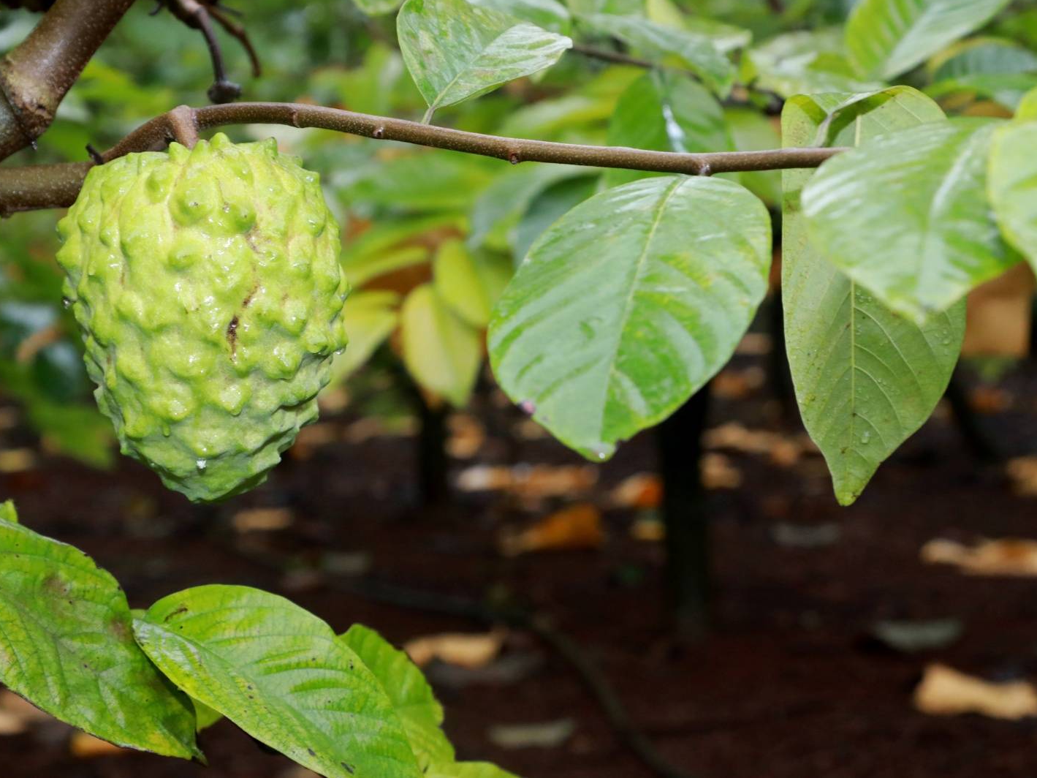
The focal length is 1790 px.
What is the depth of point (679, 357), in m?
0.462
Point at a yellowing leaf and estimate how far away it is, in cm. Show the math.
Position in the image: (439, 346)
Endpoints: (414, 287), (465, 404)
Size in pixels = sqrt((465 - 414)^2 + (404 - 287)^2) = 128 px
Actual size: about 7.7 cm
Depth = focal length * actual size / size in pixels = 1790 * 7.7 / 128 = 107.7 cm
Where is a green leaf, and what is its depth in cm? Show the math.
Position in the image: (853, 325)
Endpoints: (841, 115), (856, 498)
Size in pixels = sqrt((856 - 841)^2 + (498 - 115)^2) = 383 px
Actual size: about 11.7 cm
Depth = focal length * actual size / size in pixels = 1790 * 11.7 / 383 = 54.7 cm
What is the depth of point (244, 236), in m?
0.553
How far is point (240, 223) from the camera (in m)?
0.548
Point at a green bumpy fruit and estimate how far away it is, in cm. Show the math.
Position in the image: (207, 306)
Endpoints: (195, 145), (221, 496)
Size in pixels = sqrt((221 - 195)^2 + (496 - 145)^2) = 352 px
Actual size: about 10.9 cm
Depth = focal length * actual size / size in pixels = 1790 * 10.9 / 352 = 55.4 cm
